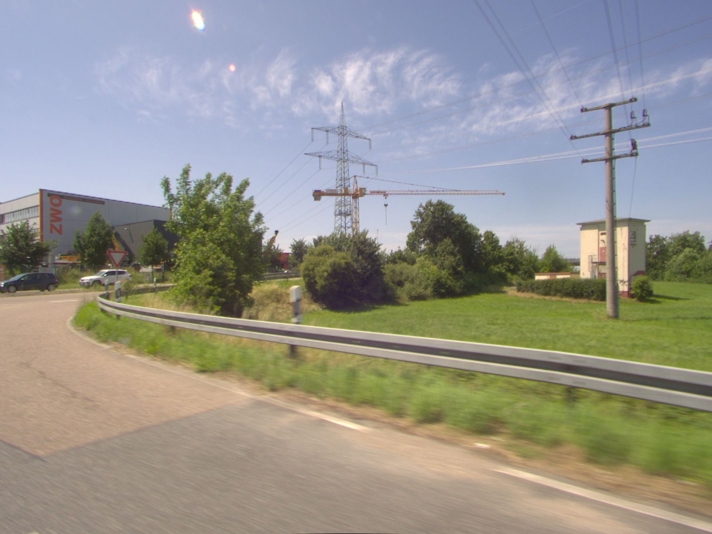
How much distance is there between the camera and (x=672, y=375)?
44.8ft

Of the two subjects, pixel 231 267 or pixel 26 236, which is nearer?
pixel 231 267

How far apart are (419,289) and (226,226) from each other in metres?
38.4

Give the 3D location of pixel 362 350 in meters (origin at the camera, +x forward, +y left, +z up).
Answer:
(5.74, -0.08, -1.06)

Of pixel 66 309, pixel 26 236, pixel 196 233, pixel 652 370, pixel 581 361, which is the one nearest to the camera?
pixel 652 370

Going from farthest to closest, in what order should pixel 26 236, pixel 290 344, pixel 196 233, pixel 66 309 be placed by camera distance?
pixel 26 236 → pixel 196 233 → pixel 66 309 → pixel 290 344

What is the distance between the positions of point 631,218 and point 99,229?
67.8 m

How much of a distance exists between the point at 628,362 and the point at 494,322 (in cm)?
1529

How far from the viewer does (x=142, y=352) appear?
848 centimetres

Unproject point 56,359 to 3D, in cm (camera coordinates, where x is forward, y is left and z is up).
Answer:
(795, 558, -166)

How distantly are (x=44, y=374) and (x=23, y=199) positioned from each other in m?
82.5

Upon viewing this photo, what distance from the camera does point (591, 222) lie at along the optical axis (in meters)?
63.3

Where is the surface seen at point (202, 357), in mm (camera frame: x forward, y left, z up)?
(7538, 2690, -1515)

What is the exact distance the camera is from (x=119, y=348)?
9.12 metres

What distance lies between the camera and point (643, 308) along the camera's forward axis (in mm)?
46744

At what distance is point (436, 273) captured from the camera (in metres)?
62.3

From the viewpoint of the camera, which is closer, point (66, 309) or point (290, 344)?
point (290, 344)

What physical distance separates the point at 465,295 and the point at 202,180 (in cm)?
4888

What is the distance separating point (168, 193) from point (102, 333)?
1679cm

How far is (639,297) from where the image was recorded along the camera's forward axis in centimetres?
5648

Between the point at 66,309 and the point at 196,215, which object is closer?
the point at 66,309

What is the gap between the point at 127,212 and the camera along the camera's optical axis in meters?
77.7

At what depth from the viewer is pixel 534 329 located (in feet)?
89.3
